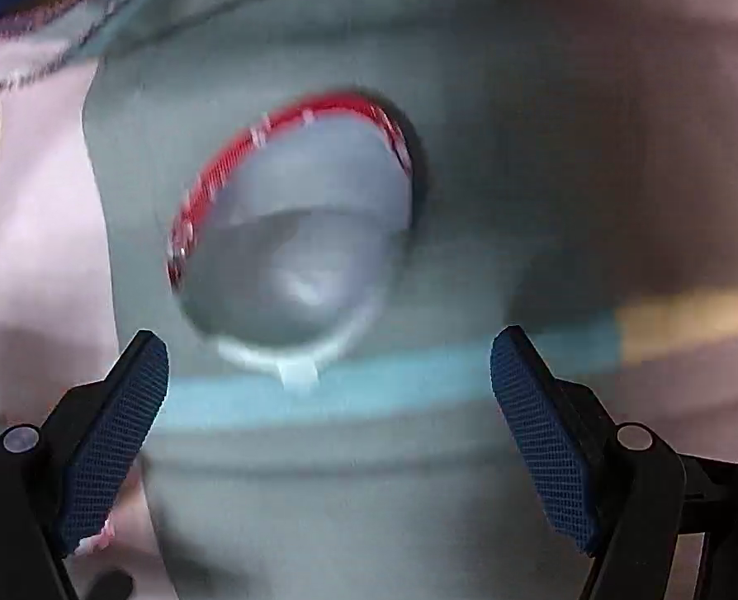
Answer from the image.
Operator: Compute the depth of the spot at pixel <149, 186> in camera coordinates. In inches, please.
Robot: It's about 5.9 in away.
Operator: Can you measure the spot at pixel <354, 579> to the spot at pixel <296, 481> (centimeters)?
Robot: Roughly 4.1 cm.
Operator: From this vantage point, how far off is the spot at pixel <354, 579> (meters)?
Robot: Somewhere near 0.151 m.
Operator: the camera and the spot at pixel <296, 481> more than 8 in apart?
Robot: no
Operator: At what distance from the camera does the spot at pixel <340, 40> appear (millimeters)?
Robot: Its depth is about 130 mm.
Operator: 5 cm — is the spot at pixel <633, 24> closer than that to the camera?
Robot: no
